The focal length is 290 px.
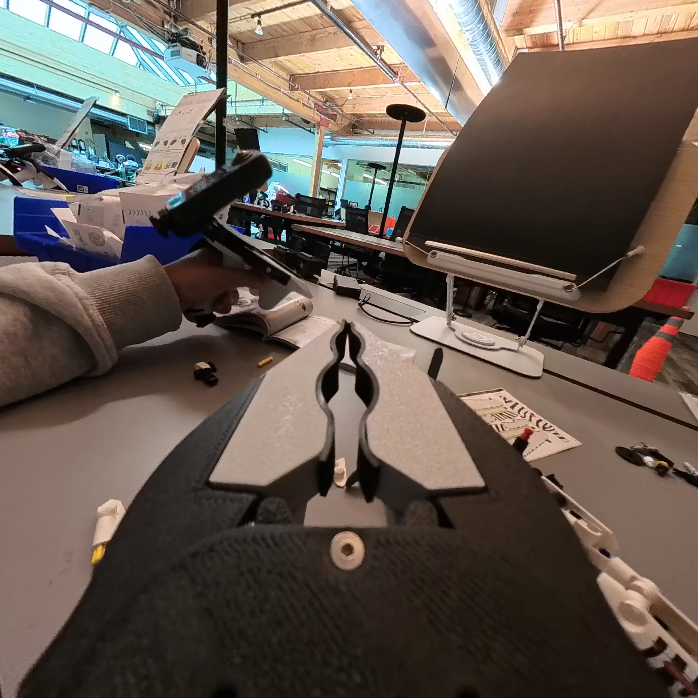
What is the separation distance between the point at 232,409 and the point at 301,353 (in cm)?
3.3

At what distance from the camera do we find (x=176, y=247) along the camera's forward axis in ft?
1.609

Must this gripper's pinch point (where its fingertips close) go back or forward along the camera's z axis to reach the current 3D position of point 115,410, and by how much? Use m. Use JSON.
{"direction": "forward", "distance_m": 0.079}

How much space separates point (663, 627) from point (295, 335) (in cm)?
37.1

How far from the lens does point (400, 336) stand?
515 mm

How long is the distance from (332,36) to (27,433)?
6.596 metres

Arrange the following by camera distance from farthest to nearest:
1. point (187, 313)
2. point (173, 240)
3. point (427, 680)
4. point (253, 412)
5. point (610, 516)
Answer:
point (173, 240) → point (187, 313) → point (610, 516) → point (253, 412) → point (427, 680)

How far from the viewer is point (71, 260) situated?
44.1 centimetres

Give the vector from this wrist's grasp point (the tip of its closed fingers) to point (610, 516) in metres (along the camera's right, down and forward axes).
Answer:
(0.204, 0.145, 0.075)

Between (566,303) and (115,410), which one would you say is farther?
(566,303)

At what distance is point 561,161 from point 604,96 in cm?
12.8

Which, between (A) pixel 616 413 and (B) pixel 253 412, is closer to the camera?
(B) pixel 253 412

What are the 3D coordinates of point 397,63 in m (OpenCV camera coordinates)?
(0.803, -4.696, 4.809)

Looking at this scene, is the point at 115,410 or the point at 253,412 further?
the point at 115,410

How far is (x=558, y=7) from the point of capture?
8.768 feet

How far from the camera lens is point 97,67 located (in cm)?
476.9

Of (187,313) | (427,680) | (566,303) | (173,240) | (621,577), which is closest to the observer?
(427,680)

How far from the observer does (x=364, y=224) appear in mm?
4235

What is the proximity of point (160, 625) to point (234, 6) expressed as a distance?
6591 millimetres

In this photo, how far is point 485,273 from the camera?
0.434 m

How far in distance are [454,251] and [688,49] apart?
42.9cm

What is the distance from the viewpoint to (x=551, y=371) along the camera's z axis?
49.5 centimetres

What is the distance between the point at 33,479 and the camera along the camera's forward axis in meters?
0.172

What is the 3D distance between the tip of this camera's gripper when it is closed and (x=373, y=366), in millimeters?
56

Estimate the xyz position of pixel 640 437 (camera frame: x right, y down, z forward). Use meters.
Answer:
(0.343, 0.104, 0.345)

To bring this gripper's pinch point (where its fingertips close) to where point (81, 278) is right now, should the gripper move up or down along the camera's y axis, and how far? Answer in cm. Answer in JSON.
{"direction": "up", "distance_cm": 4.6}

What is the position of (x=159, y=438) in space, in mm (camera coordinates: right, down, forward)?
(-139, 66, 215)
